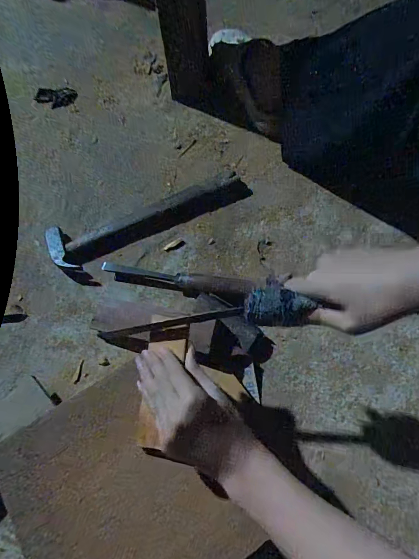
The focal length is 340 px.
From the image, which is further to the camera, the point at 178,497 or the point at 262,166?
the point at 262,166

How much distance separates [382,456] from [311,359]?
142mm

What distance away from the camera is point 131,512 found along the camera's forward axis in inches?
13.34

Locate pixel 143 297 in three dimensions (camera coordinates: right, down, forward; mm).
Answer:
(-103, 29, 533)

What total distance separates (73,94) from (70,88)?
0.052 ft

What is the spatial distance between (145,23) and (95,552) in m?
0.914

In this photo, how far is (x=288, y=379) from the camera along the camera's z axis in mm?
472

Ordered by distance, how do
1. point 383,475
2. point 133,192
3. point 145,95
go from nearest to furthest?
1. point 383,475
2. point 133,192
3. point 145,95

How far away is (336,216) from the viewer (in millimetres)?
566

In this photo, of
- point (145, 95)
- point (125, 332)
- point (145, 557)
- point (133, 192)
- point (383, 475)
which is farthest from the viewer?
point (145, 95)

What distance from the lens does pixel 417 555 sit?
38.2cm

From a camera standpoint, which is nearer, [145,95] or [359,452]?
[359,452]

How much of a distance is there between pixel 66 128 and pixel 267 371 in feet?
1.936

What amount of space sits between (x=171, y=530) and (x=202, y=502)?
0.126 feet

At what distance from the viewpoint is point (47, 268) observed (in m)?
0.556

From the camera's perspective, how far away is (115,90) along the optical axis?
0.699 metres

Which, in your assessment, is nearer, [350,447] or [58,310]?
[350,447]

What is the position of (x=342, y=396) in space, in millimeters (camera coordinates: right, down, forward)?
(179, 157, 459)

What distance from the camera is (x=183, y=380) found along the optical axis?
0.316 m

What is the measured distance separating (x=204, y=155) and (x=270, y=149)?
122 mm

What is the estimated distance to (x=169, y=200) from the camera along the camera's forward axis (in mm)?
591

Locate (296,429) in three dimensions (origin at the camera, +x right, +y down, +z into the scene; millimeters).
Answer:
(114, 195, 444)

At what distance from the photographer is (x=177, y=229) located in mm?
572
